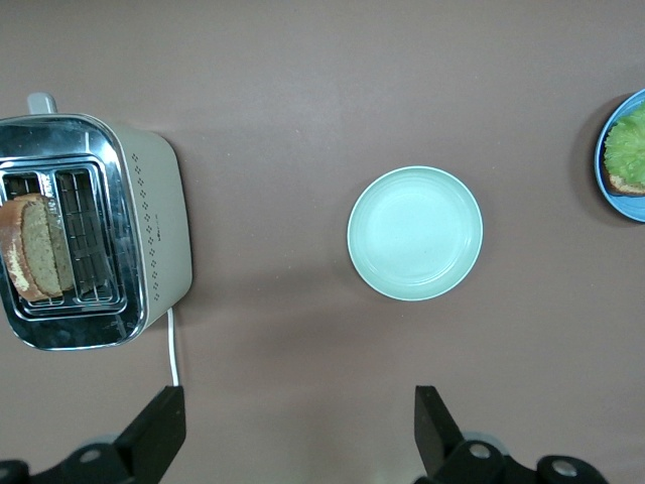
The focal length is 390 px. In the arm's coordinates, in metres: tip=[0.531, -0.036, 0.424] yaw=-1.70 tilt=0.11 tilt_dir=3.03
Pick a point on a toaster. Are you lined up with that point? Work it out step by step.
Toaster: pixel (108, 178)
Where the gripper would land: (318, 230)
Error right in the image ≈ -0.208 m
Error up in the image ≈ 0.087 m
Image right, in the arm's axes = (cos(yaw), sin(yaw)) = (cos(-1.70), sin(-1.70)) = (-0.129, -0.992)
Image up, in the arm's axes = (-sin(yaw), cos(yaw)) = (0.992, -0.129)
Move = error right × image right + error up × image up = -0.208 × (-0.129, -0.992) + 0.087 × (0.992, -0.129) = (0.113, 0.195) m
Target = tip + move = (0.531, -0.036) + (0.113, 0.195) = (0.644, 0.159) m
Length of the move = √(0.113² + 0.195²) = 0.225 m
Lined up (within 0.02 m)? 0.225 ≥ 0.02, so no
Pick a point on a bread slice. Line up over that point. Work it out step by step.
Bread slice: pixel (32, 237)
Where the gripper would land: (318, 230)
Error right in the image ≈ -0.270 m
Error up in the image ≈ 0.035 m
Image right, in the arm's axes = (cos(yaw), sin(yaw)) = (cos(-1.70), sin(-1.70)) = (-0.129, -0.992)
Image up, in the arm's axes = (-sin(yaw), cos(yaw)) = (0.992, -0.129)
Move = error right × image right + error up × image up = -0.270 × (-0.129, -0.992) + 0.035 × (0.992, -0.129) = (0.070, 0.263) m
Target = tip + move = (0.531, -0.036) + (0.070, 0.263) = (0.601, 0.227) m
Length of the move = √(0.070² + 0.263²) = 0.272 m
Lined up already (within 0.02 m)? 0.272 ≥ 0.02, so no
